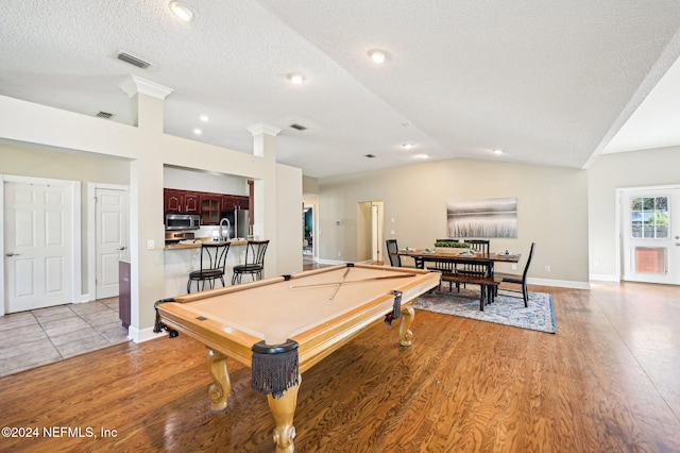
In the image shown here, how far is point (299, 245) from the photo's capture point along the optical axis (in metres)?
5.54

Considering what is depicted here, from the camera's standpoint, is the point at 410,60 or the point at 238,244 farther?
the point at 238,244

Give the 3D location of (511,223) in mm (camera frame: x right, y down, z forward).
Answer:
(3680, -57, 6203)

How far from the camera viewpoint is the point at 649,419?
6.07 feet

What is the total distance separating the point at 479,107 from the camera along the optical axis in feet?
10.3

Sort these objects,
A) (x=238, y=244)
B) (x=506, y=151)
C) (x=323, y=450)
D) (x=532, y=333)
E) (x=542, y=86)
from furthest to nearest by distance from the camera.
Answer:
(x=506, y=151)
(x=238, y=244)
(x=532, y=333)
(x=542, y=86)
(x=323, y=450)

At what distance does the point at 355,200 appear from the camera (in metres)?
8.65

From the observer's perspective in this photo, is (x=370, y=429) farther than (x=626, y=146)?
No

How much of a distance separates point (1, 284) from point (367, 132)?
5.80 metres

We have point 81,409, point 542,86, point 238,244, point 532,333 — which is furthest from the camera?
point 238,244

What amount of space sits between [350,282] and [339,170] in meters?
5.98

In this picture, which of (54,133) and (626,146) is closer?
(54,133)

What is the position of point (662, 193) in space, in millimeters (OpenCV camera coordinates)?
(6333, -657, 5680)

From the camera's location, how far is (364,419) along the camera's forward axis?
1.87 m

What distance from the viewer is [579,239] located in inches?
219

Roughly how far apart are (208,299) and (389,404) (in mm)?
1481

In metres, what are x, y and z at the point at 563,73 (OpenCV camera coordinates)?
(1.67, -1.14, 2.16)

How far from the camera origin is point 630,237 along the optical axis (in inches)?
237

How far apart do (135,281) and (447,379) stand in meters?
3.37

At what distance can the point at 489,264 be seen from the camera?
175 inches

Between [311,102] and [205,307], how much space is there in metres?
2.79

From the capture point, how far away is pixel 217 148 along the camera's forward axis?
4027 mm

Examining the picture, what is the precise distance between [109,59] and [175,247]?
6.62ft
